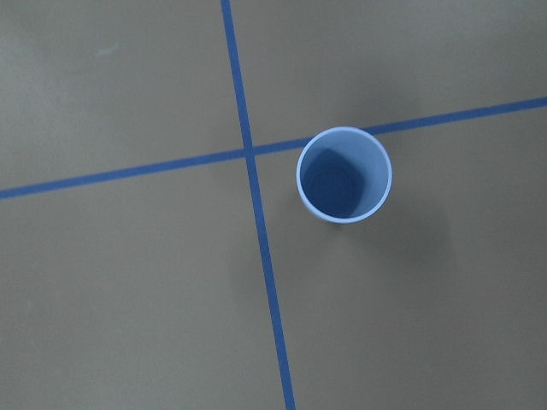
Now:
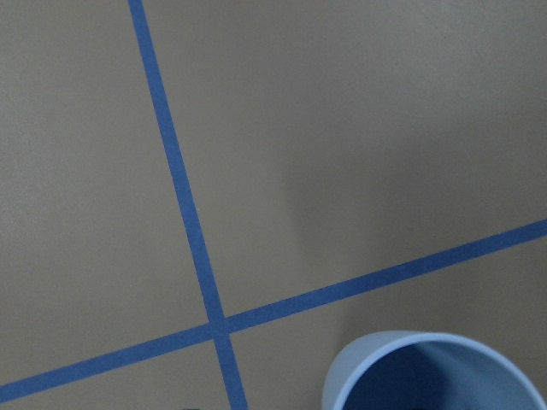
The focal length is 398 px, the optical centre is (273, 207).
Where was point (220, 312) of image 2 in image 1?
[250, 143]
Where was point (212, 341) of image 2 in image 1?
[244, 158]
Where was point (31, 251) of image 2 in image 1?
[145, 97]
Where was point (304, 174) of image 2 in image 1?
[309, 71]
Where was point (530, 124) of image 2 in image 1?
[450, 57]
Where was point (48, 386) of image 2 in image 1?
[152, 171]
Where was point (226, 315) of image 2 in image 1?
[253, 145]
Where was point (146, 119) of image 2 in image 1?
[218, 26]
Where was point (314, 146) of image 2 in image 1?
[317, 55]
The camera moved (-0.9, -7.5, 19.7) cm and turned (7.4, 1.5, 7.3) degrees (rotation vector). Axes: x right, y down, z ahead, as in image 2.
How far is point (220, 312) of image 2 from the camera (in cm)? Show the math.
Same point in image 1: (250, 143)
Lens distortion: small
With the camera's turn undone = (250, 143) rotated by (-7.4, -1.5, -7.3) degrees = (235, 199)
Parallax in y = 199 − 312 = -113 px
Pixels from centre = 199 − 207 = -8 px
Depth = (focal length × move down − pixels from centre × move ahead) / parallax = (398 × (-7.5) − (-8) × 19.7) / (-113) = (-2985 − (-157.6)) / (-113) = -2827.4 / (-113) = 25.0 cm
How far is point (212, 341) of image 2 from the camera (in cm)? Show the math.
Same point in image 1: (244, 158)
Lens distortion: small
With the camera's turn undone = (244, 158) rotated by (-7.4, -1.5, -7.3) degrees = (231, 214)
Parallax in y = 214 − 341 = -127 px
Pixels from centre = 214 − 207 = 7 px
Depth = (focal length × move down − pixels from centre × move ahead) / parallax = (398 × (-7.5) − 7 × 19.7) / (-127) = (-2985 − 137.9) / (-127) = -3122.9 / (-127) = 24.6 cm
